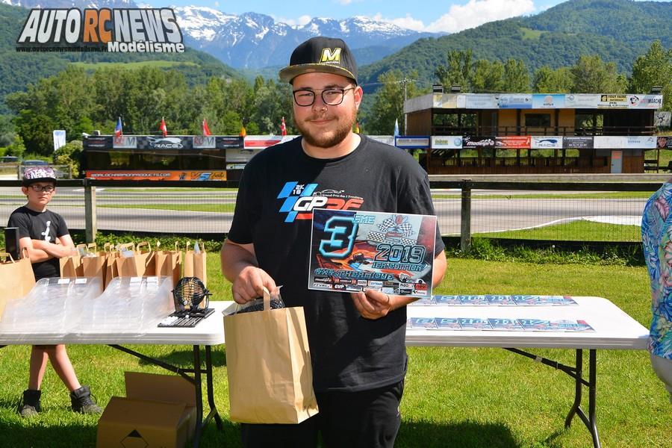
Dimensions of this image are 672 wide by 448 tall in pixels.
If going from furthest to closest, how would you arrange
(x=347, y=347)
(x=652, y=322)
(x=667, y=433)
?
(x=667, y=433) > (x=652, y=322) > (x=347, y=347)

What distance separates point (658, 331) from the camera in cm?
269

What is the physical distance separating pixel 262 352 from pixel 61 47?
54623mm

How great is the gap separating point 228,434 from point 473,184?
262 inches

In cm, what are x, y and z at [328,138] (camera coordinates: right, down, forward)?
(-3, -31, 233)

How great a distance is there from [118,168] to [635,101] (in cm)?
4276

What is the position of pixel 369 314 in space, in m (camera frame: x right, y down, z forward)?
(0.12, 0.32, 2.27)

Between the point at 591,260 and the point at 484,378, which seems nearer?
the point at 484,378

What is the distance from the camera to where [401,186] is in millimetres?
2383

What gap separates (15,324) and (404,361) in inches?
92.6

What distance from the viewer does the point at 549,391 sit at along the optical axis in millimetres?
4949

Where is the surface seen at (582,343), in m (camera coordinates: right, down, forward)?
(1.36, 0.66, 3.50)

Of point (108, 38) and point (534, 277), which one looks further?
point (108, 38)

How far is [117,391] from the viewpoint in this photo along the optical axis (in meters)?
5.04

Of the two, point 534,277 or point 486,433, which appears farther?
point 534,277

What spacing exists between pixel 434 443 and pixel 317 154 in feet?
8.49

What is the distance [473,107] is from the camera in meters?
53.8

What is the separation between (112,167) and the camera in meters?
47.2

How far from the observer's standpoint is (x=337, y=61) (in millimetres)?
2342

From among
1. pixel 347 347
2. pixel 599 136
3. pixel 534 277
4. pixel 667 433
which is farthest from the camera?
pixel 599 136

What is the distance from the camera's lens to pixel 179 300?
3906 mm

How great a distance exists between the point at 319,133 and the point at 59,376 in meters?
3.72

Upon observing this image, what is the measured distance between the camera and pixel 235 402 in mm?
2334
